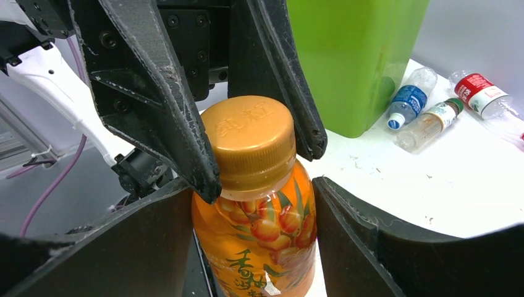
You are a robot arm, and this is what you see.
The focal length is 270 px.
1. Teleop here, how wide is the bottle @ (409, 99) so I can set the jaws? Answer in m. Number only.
0.066
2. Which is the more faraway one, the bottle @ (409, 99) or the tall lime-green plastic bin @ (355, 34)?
bottle
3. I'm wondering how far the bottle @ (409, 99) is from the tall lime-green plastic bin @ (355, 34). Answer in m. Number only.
0.242
